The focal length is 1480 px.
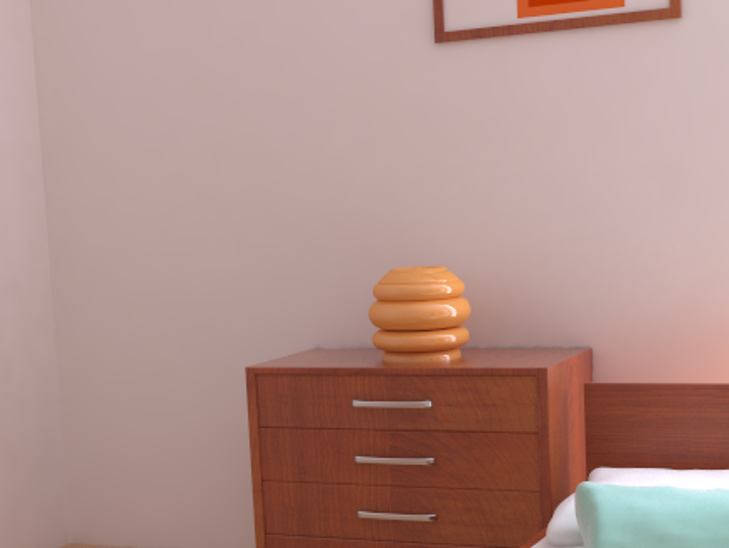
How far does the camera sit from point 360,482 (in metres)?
3.75

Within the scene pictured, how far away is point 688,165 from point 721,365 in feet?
1.67

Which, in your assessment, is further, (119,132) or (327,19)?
(119,132)

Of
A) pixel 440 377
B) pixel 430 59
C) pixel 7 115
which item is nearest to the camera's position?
pixel 440 377

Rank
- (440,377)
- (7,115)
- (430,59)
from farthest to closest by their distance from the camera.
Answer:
(7,115), (430,59), (440,377)

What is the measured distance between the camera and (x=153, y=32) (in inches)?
172

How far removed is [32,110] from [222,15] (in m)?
0.69

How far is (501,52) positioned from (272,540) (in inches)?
55.8

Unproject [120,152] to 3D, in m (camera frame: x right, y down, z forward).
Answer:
(-0.73, -0.36, 4.43)

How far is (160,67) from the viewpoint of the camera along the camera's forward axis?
14.3ft

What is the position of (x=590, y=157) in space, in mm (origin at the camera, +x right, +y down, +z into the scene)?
(577, -296, 3882)

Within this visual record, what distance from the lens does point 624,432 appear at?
3.64 meters

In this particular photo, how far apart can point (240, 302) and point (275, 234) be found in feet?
0.76

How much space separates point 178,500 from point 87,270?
76 centimetres

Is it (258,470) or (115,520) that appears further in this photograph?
(115,520)

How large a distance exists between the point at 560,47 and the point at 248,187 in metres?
0.97

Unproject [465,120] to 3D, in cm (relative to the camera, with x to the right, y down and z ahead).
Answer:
(27, -40, 401)

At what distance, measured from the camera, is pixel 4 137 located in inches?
172

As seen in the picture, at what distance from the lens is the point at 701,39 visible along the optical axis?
3.75 meters

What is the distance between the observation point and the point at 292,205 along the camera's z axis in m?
4.22

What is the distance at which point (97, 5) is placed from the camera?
4429 mm

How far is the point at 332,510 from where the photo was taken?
3.79 meters

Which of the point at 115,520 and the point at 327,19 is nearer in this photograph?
the point at 327,19
